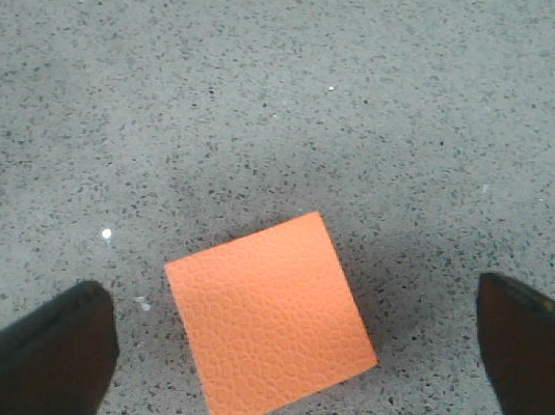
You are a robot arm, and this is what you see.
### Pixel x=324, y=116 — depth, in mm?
That's 269 mm.

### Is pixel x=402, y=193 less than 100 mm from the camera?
Nope.

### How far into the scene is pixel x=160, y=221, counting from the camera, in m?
Somewhere near 0.249 m.

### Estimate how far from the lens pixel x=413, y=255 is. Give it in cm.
About 24.7 cm from the camera.

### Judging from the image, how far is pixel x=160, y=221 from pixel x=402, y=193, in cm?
Somewhere around 12.1 cm.

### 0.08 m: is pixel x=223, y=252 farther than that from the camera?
Yep.

